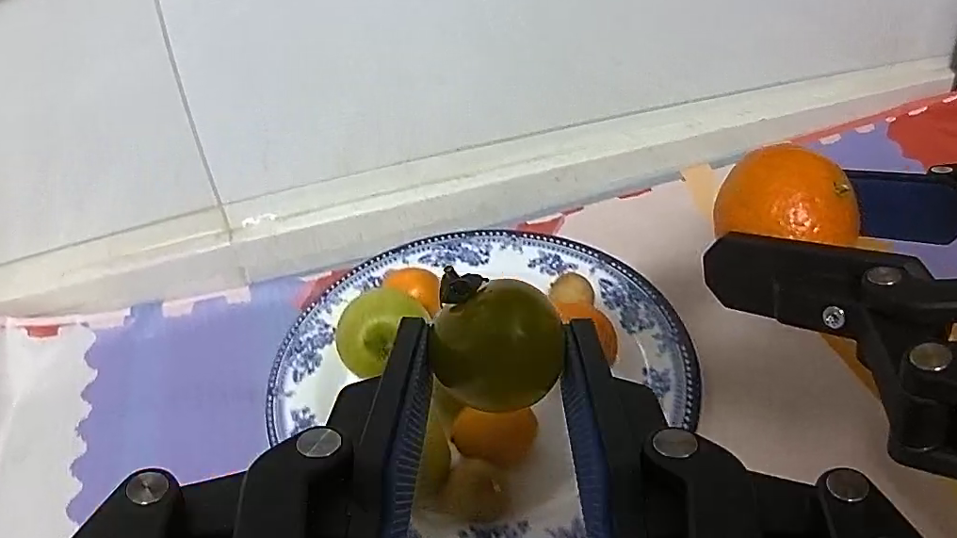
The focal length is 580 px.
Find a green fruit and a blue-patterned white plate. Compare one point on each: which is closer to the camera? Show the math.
Green fruit: pixel (368, 323), depth ≈ 26.8 cm
Blue-patterned white plate: pixel (541, 531), depth ≈ 20.9 cm
Compare the depths: 20.9 < 26.8
Answer: blue-patterned white plate
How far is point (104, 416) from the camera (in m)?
0.263
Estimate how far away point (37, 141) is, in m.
0.261
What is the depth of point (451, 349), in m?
0.111
